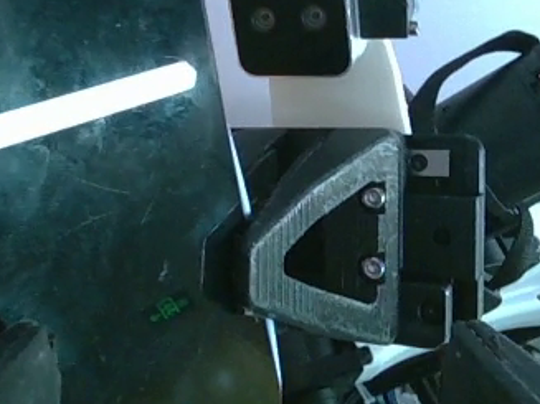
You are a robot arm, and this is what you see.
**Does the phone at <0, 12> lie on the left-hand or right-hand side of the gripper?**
Left

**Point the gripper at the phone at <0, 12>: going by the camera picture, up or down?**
Up

